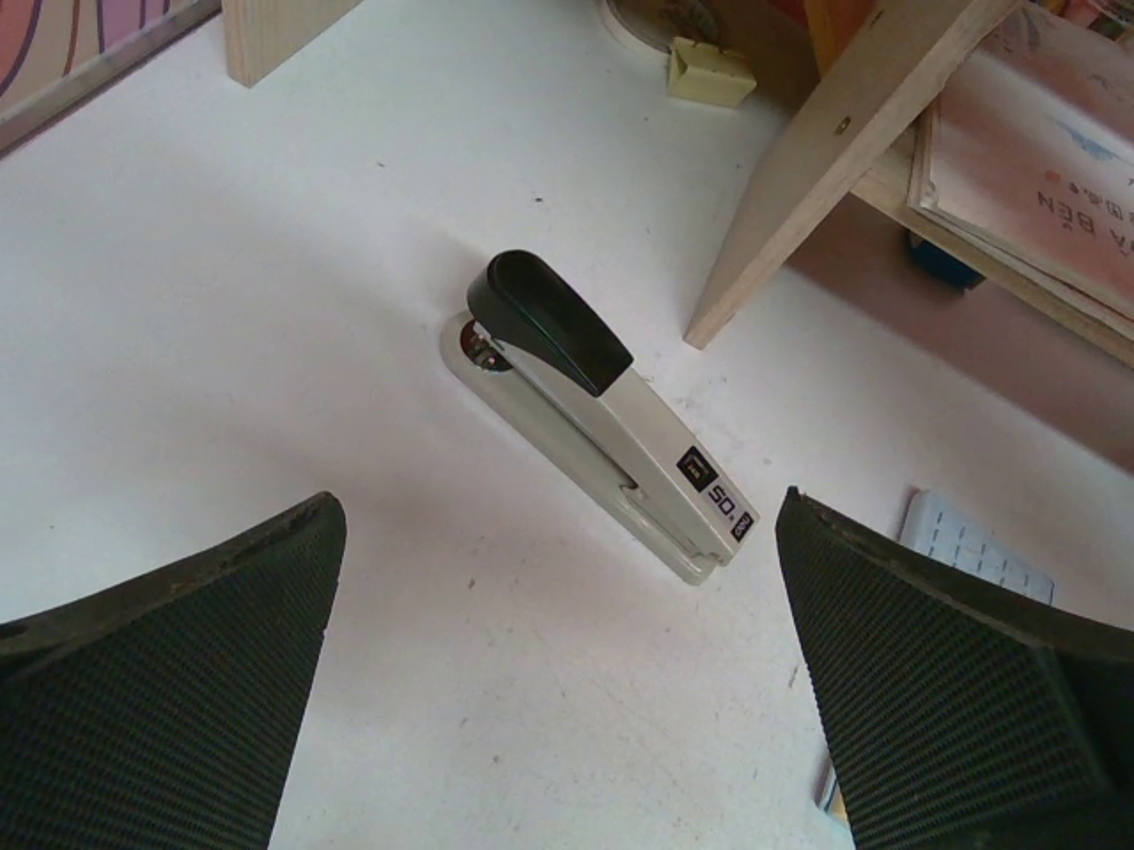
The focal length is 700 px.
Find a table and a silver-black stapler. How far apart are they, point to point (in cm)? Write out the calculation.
Table: pixel (559, 709), depth: about 24.8 cm
Silver-black stapler: pixel (603, 417), depth: about 25.9 cm
Gap in the image plane: about 10.6 cm
Depth gap = 25.9 - 24.8 = 1.1 cm
Distance = sqrt(gap in the image plane^2 + depth gap^2) = sqrt(10.6^2 + 1.1^2) = 10.7 cm
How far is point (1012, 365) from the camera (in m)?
0.43
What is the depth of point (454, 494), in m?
0.27
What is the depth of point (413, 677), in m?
0.24
